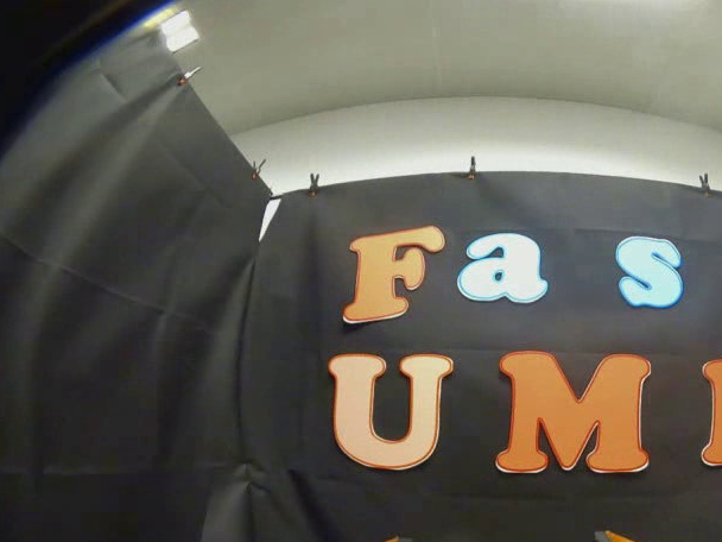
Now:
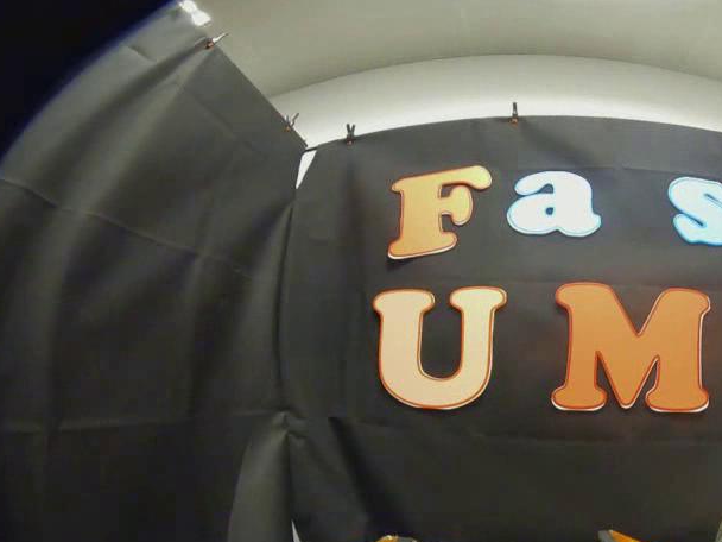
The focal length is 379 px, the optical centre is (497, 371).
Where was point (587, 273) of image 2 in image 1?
[531, 340]
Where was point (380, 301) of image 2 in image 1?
[335, 364]
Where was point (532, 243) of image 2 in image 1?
[480, 309]
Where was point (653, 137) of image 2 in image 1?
[606, 193]
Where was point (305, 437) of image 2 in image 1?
[266, 489]
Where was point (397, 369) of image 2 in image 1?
[350, 430]
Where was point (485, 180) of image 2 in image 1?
[438, 242]
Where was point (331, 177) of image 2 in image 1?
[294, 230]
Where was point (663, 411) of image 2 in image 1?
[603, 472]
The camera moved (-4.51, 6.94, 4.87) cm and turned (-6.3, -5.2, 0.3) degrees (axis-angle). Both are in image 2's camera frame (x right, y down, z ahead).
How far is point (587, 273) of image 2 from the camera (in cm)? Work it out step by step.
In image 1: (531, 340)
Lens distortion: too large to triangulate
Depth by eye ~ 80.8 cm
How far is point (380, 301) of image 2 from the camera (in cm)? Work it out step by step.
In image 1: (335, 364)
Lens distortion: too large to triangulate
Depth by eye ~ 86.9 cm
